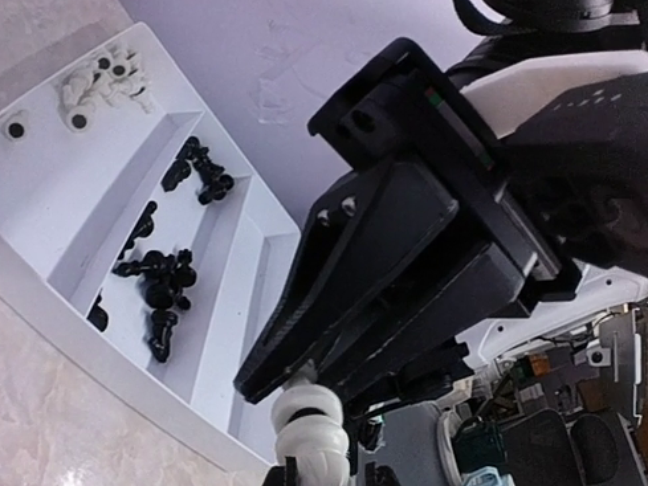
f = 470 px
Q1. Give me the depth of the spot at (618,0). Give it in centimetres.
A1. Estimated at 13.5 centimetres.

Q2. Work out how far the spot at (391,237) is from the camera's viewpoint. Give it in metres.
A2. Close to 0.116 metres.

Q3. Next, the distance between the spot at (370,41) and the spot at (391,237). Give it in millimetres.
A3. Roughly 445 millimetres.

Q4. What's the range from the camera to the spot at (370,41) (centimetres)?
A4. Roughly 49.7 centimetres.

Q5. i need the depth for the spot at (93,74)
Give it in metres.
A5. Roughly 0.311 metres.

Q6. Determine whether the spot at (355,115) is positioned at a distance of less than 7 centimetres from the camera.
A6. No.

